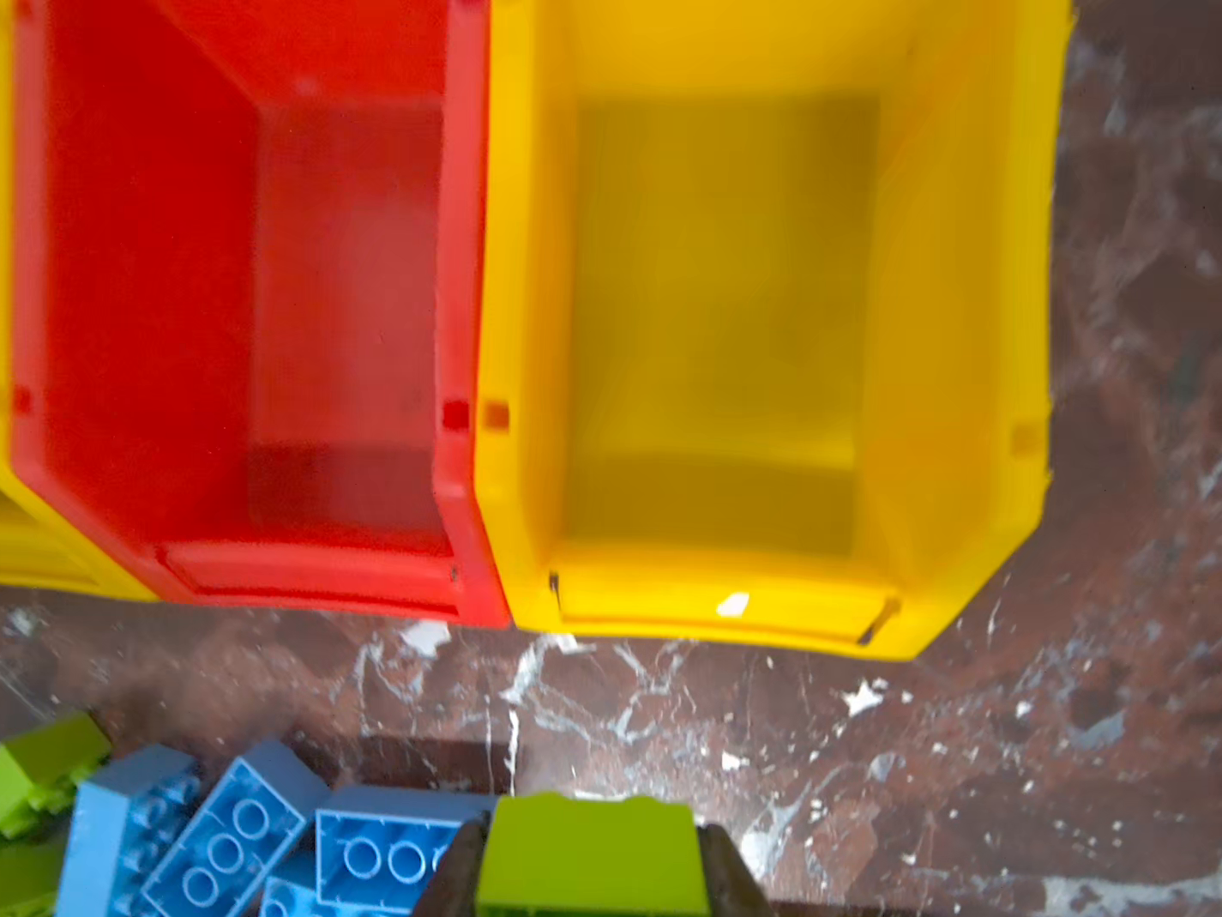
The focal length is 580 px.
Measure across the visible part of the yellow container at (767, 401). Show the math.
Physical span ≈ 12.1 cm
Edge pixels: (482, 312), (1047, 331)
Apparent span = √((1047 - 482)² + (331 - 312)²) = 565 px
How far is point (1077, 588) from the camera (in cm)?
19.3
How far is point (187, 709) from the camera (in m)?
0.232
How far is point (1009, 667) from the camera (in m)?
0.196
